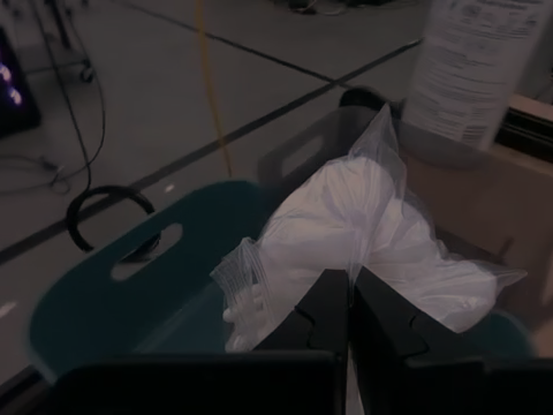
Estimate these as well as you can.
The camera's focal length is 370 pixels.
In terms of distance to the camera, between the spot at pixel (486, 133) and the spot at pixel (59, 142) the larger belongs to the spot at pixel (59, 142).
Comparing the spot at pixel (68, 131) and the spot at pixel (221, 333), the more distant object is the spot at pixel (68, 131).
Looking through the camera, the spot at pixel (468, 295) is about twelve centimetres away.
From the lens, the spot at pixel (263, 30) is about three hundred thirty-one centimetres away.
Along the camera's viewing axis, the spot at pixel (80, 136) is one hundred ninety-six centimetres out.
